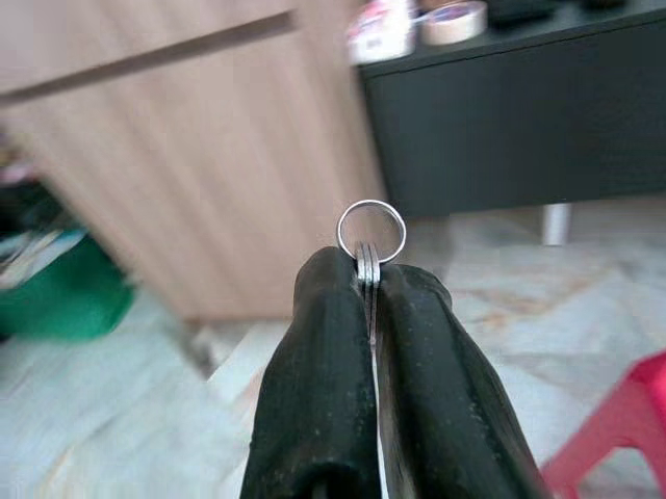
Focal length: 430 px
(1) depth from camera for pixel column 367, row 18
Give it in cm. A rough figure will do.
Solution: 71 centimetres.
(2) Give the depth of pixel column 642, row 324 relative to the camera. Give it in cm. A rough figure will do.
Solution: 85 centimetres.
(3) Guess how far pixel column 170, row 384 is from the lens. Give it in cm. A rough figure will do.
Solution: 106 centimetres.
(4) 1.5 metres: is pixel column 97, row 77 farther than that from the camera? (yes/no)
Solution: No.
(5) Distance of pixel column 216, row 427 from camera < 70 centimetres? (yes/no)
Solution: No.
